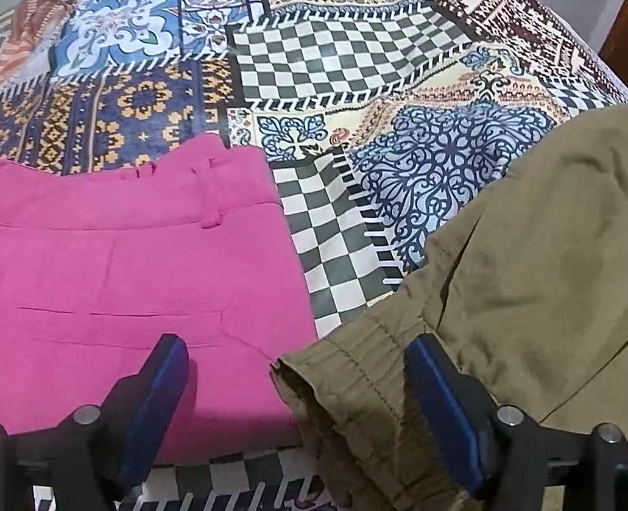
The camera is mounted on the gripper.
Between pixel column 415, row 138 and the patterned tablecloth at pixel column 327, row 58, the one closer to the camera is pixel column 415, row 138.
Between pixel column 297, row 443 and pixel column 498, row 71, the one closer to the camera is pixel column 297, row 443.
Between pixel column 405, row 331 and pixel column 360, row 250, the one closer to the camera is pixel column 405, row 331.
